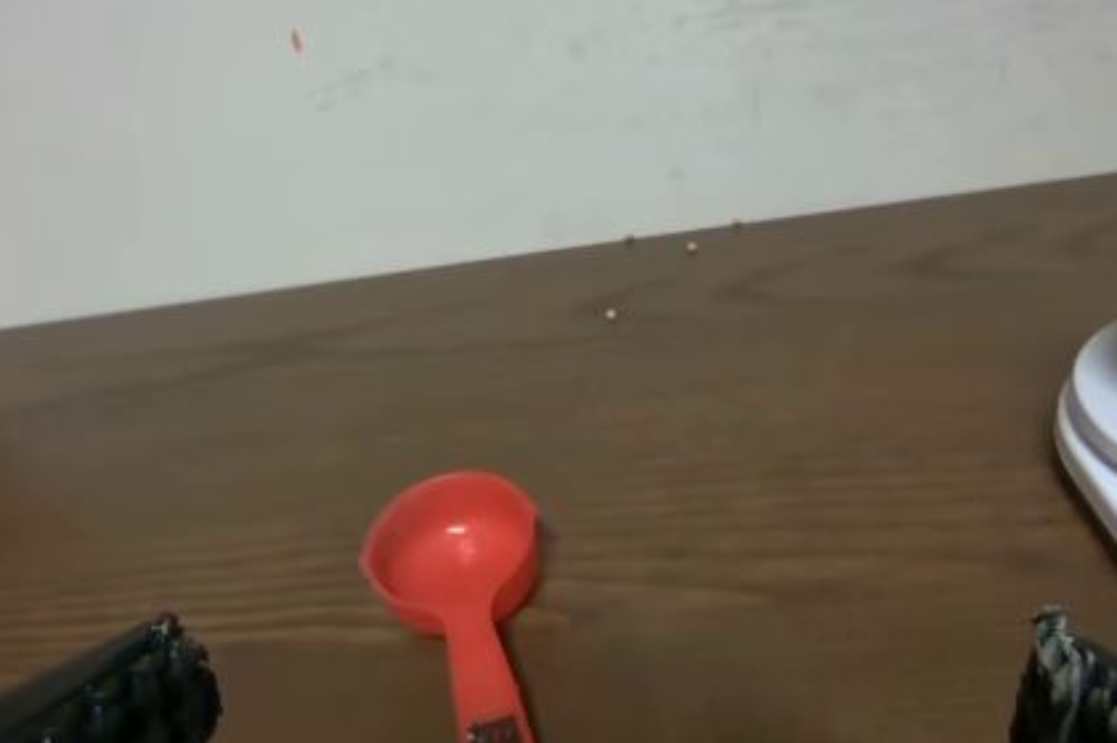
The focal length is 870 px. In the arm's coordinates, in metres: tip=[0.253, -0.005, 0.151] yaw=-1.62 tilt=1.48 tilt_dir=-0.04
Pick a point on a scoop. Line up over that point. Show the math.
Scoop: at (449, 545)
Spot straight below the gripper: below the picture
Offset right in the picture ≈ -0.089 m
Offset up in the picture ≈ 0.192 m
Picture right, in the arm's axes = (cos(yaw), sin(yaw)) = (cos(-1.62), sin(-1.62)) = (-0.049, -0.999)
Picture up, in the arm's axes = (-sin(yaw), cos(yaw)) = (0.999, -0.049)
Move = offset right * picture right + offset up * picture up = -0.089 * (-0.049, -0.999) + 0.192 * (0.999, -0.049) = (0.196, 0.080) m
Goal = tip + move = (0.253, -0.005) + (0.196, 0.080) = (0.449, 0.075) m
Length of the move = sqrt(0.196^2 + 0.080^2) = 0.212 m
Lined up before moving (within 0.02 m)? 0.212 >= 0.02, so no
